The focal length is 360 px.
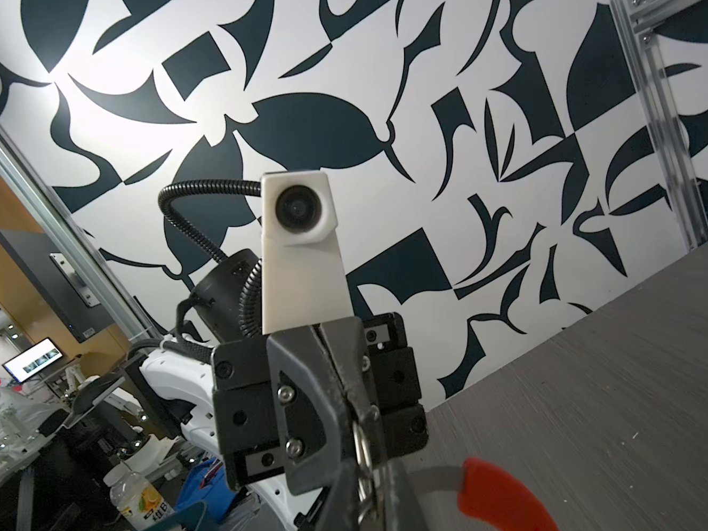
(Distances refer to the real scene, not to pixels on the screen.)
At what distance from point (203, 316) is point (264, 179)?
5.03 inches

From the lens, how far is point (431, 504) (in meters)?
0.514

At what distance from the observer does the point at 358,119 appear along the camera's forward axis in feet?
2.103

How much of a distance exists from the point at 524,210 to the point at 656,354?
0.311 metres

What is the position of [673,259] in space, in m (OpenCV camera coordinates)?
(0.665, -0.011, 0.708)

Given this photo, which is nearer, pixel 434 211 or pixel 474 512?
pixel 474 512

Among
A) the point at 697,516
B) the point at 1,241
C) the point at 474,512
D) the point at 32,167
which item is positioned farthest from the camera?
the point at 32,167

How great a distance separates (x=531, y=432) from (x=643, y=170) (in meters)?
0.530

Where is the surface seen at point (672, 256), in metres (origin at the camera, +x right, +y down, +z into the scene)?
(0.660, -0.018, 0.705)

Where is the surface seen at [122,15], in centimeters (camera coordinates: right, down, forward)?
(-37.0, -37.8, 60.6)

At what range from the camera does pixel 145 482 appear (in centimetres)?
80.2

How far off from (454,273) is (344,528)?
674 millimetres

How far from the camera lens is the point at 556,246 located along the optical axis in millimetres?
702

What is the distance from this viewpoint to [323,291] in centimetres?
18.5

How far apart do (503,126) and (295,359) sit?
649 millimetres

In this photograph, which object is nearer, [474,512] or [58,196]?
[474,512]

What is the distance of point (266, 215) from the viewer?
170 mm

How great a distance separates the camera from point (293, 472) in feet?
0.498

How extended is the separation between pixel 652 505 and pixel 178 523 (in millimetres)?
821

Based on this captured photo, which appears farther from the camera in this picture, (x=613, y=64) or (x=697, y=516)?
(x=613, y=64)

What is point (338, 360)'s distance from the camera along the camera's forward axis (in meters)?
0.139

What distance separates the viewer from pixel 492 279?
0.714 meters

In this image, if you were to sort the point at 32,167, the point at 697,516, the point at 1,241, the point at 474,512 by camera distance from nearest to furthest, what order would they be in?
the point at 474,512, the point at 697,516, the point at 1,241, the point at 32,167
